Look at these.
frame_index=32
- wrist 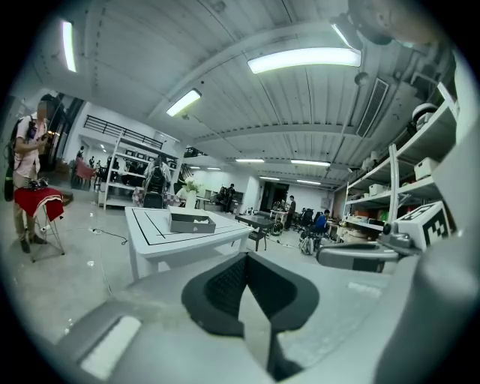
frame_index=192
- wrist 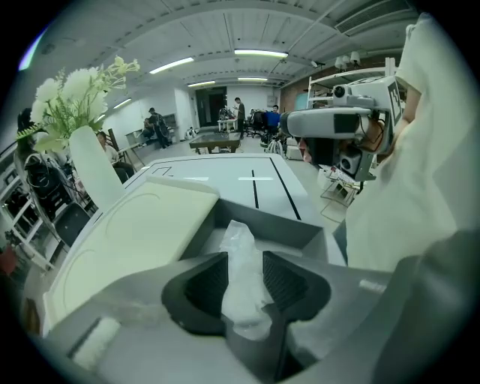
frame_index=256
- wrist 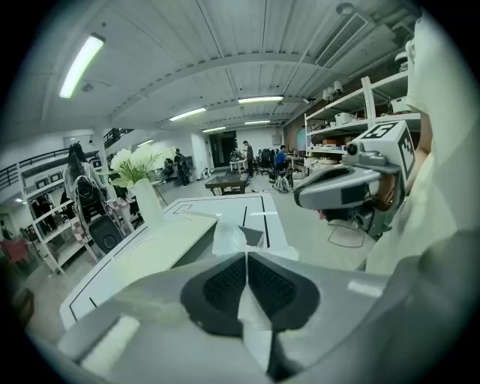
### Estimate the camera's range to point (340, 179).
0.10 metres

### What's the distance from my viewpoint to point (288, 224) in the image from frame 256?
1.52 metres

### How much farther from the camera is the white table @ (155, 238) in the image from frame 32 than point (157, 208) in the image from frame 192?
0.25 metres

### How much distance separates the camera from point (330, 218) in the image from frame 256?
0.14 metres

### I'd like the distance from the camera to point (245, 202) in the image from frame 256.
0.55 metres

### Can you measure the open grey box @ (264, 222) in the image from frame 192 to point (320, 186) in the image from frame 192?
1.86 metres

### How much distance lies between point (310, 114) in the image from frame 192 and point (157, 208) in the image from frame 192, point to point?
0.19 metres

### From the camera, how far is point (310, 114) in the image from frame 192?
0.08 metres

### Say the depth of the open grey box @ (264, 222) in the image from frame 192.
0.13 metres

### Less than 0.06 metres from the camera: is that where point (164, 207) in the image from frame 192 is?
no

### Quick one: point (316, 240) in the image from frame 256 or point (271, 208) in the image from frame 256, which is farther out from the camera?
point (316, 240) in the image from frame 256

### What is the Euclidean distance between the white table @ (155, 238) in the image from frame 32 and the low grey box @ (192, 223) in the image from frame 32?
0.19 metres

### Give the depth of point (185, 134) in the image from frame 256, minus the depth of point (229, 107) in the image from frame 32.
2.05 metres

